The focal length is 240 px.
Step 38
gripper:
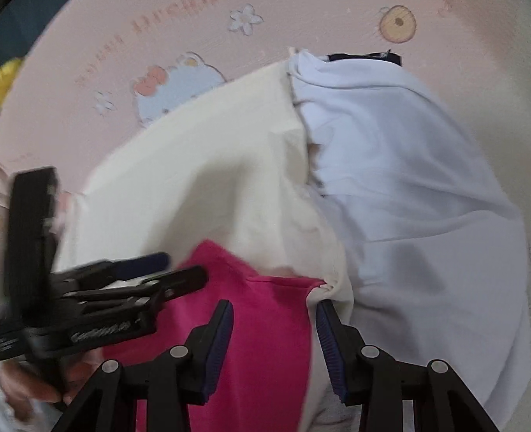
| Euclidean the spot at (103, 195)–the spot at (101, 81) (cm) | 23.6 |
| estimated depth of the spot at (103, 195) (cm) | 33.0 |
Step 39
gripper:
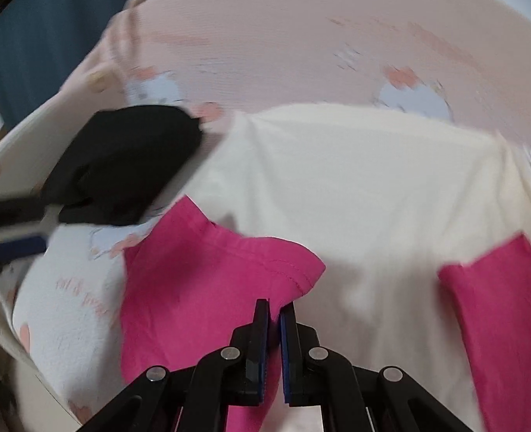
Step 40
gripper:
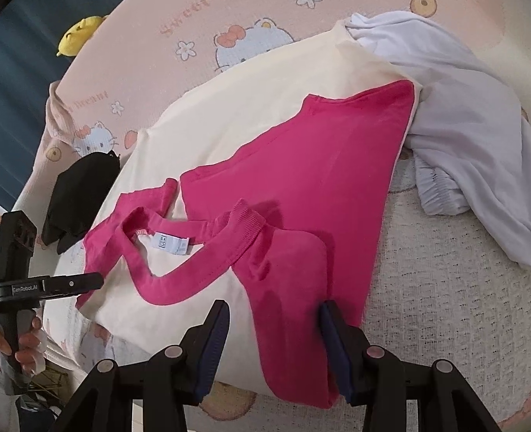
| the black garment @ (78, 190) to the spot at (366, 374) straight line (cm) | 59.1 |
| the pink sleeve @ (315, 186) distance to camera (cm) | 16.8 |
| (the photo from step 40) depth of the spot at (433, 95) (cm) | 12.8 |
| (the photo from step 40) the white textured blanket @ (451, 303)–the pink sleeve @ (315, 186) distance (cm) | 11.7 |
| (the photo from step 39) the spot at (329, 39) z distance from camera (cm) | 36.9 |
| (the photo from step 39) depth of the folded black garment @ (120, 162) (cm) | 25.7 |
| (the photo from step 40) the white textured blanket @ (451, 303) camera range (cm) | 9.1 |
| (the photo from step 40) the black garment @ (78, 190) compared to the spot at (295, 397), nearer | spot at (295, 397) |
